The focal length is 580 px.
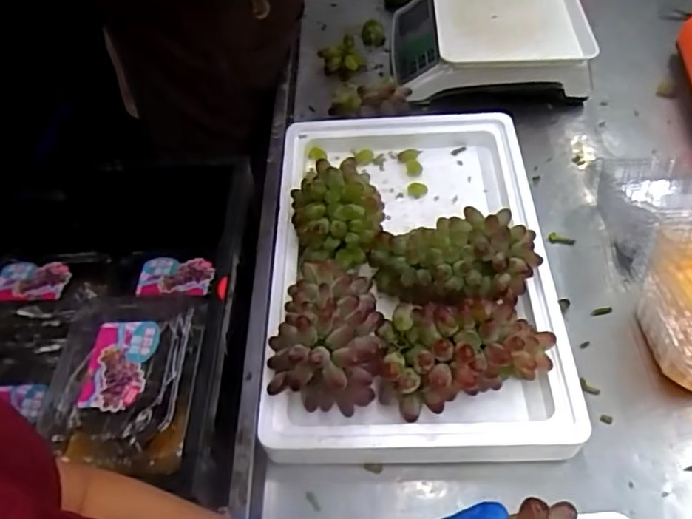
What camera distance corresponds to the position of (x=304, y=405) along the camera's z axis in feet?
1.800

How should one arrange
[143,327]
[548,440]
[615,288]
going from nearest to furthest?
1. [548,440]
2. [143,327]
3. [615,288]

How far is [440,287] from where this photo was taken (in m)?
0.583

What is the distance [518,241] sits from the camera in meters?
0.587

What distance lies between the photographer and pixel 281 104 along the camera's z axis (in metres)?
0.860

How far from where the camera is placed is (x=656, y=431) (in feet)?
1.823

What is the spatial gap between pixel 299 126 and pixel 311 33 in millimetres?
335

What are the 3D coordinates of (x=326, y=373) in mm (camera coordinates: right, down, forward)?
(-17, 99, 500)

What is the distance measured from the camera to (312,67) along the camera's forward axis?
0.923 meters

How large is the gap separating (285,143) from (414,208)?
193 mm

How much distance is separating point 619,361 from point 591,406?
0.220ft

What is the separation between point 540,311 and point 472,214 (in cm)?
11.9

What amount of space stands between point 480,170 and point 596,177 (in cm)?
13.8

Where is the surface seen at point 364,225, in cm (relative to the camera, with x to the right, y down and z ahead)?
(1.9, -3.6, 60.9)

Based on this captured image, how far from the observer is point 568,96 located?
2.698 ft

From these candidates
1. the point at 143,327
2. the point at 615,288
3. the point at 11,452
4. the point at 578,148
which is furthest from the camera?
the point at 578,148

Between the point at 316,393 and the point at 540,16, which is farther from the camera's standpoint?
the point at 540,16

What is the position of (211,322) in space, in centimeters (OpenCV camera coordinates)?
(-12.8, 6.0, 55.3)

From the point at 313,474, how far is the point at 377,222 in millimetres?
270

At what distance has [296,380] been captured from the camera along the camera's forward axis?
1.663 feet

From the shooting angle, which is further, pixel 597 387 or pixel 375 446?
pixel 597 387

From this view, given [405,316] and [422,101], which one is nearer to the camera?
[405,316]

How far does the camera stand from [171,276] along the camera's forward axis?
2.388 ft
